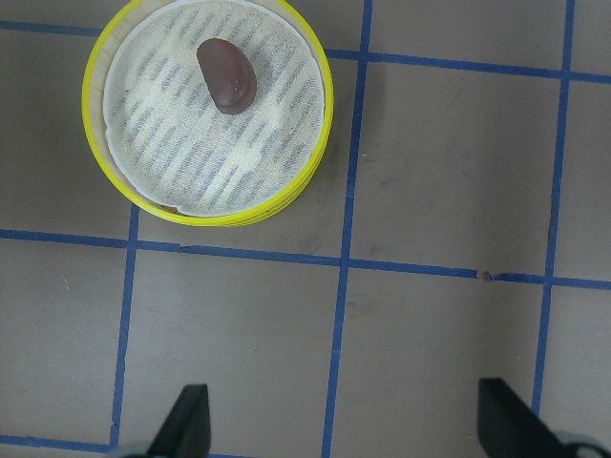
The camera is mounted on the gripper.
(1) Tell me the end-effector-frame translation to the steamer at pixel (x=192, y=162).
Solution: left by 12.3 centimetres, up by 9.7 centimetres, forward by 27.1 centimetres
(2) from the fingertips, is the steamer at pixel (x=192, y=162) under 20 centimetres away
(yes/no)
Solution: no
